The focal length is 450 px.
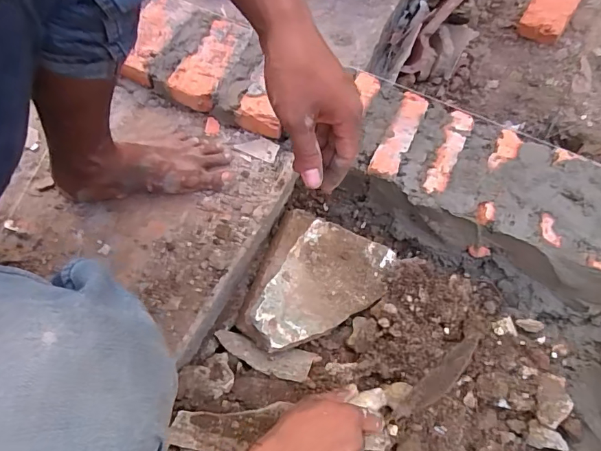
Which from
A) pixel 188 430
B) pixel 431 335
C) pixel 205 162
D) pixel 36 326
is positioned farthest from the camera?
pixel 205 162

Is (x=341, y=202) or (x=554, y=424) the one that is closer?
(x=554, y=424)

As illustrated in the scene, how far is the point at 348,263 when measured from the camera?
65.7cm

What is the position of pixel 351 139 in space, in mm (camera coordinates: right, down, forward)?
(44, -73, 383)

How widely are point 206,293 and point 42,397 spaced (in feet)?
1.401

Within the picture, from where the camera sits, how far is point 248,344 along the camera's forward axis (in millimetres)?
644

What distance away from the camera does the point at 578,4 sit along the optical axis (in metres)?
0.821

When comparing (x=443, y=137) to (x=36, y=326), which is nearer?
(x=36, y=326)

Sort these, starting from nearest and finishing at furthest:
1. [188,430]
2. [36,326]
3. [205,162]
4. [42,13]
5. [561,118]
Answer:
1. [36,326]
2. [42,13]
3. [188,430]
4. [205,162]
5. [561,118]

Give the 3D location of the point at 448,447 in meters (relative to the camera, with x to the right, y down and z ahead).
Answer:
(0.202, 0.304, 0.606)

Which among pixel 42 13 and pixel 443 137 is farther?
pixel 443 137

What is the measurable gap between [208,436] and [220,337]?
0.459 feet

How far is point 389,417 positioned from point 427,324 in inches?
5.25

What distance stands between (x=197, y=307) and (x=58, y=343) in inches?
16.40

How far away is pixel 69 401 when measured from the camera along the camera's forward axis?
18.5 centimetres

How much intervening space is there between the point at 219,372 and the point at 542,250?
18.21 inches

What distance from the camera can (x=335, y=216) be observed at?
0.724 meters

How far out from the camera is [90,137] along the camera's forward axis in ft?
1.710

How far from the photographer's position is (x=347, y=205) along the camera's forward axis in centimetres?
71.3

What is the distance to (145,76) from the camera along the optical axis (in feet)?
2.326

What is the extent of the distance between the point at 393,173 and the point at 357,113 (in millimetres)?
286

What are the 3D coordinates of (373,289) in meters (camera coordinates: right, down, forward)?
(0.111, 0.096, 0.670)

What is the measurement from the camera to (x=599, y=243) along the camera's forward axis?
58.5cm
